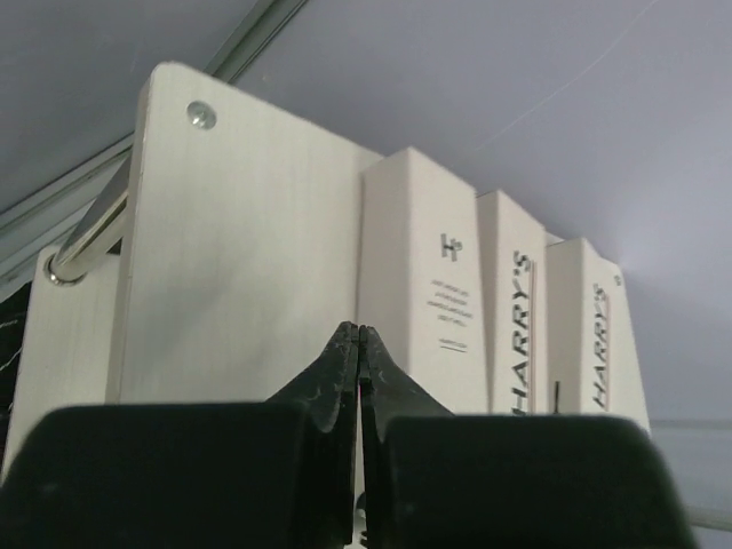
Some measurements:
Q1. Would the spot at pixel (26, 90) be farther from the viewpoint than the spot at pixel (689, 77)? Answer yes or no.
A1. No

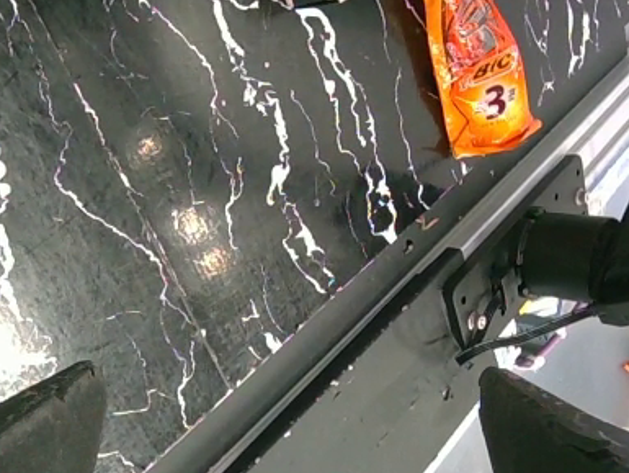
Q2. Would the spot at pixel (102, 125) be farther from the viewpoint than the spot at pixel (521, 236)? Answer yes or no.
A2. No

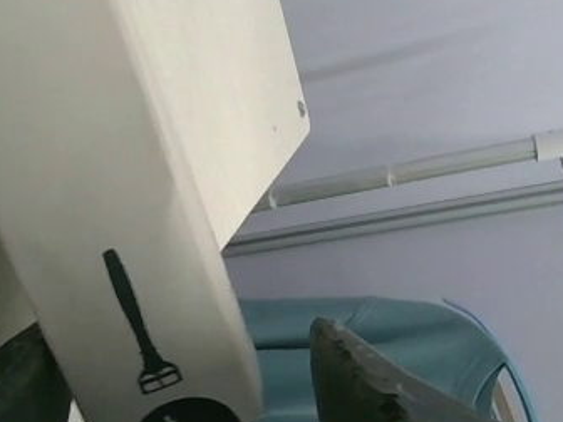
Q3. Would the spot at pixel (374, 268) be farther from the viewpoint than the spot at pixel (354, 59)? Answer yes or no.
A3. Yes

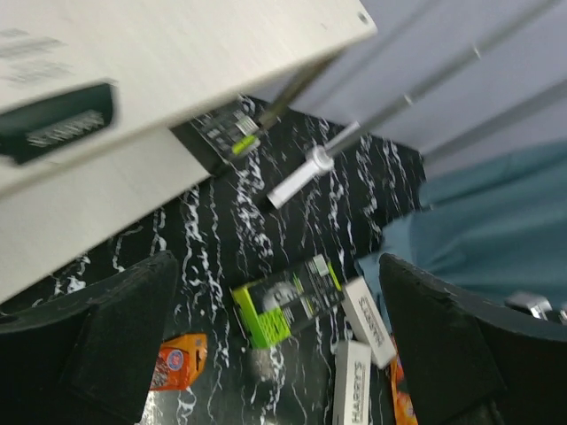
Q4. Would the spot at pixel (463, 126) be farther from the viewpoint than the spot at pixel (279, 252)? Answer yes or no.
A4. Yes

